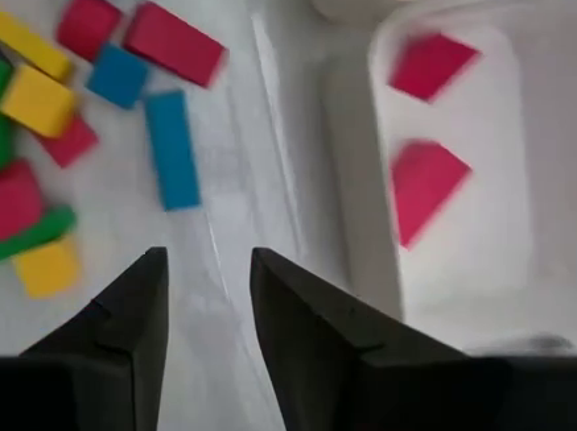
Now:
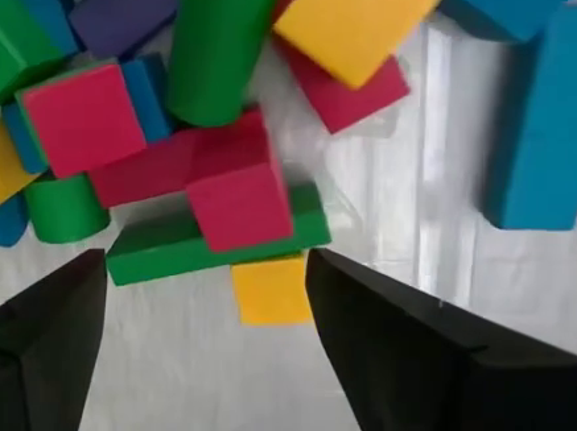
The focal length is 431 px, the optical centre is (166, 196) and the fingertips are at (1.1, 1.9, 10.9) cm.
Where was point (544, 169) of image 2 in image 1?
[173, 173]
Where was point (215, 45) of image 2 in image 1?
out of view
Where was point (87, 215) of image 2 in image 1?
out of view
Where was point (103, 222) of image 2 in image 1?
out of view
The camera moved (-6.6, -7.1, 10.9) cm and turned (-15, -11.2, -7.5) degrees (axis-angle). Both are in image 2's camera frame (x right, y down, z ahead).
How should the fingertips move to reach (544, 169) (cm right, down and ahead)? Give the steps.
Match in image 1: (173, 173)
Lens distortion: small
Without the rotation = (173, 173) rotated by (15, 11.2, 7.5) degrees = (272, 60)
Shift in x = 272 - 544 = -272 px
Pixels from centre = 272 - 166 = 106 px
Depth = (focal length * move right - pixels from centre * move ahead) / shift = (431 * (-6.6) - 106 * 10.9) / (-272) = (-2844.6 - 1155.4) / (-272) = -4000 / (-272) = 14.7 cm
Right of the camera ~ 13.1 cm
Down from the camera ~ -0.9 cm
From the fingertips = (right, down, depth) - fingertips = (13.1, -0.9, 14.7) - (1.1, 1.9, 10.9) = (12.0, -2.8, 3.8) cm
Would the fingertips close on that exact spot? no
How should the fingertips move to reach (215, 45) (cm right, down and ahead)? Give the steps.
Match in image 1: out of view, so can't triangulate
Depth by eye ~ 13.0 cm
Right of the camera = (x - centre x) * depth / focal length = (215 - 166) * 13.0 / 431 = 1.5 cm
Down from the camera = (y - centre y) * depth / focal length = (45 - 196) * 13.0 / 431 = -4.6 cm
From the fingertips = (right, down, depth) - fingertips = (1.5, -4.6, 13.0) - (1.1, 1.9, 10.9) = (0.4, -6.5, 2.1) cm
Would the fingertips close on that exact spot? no
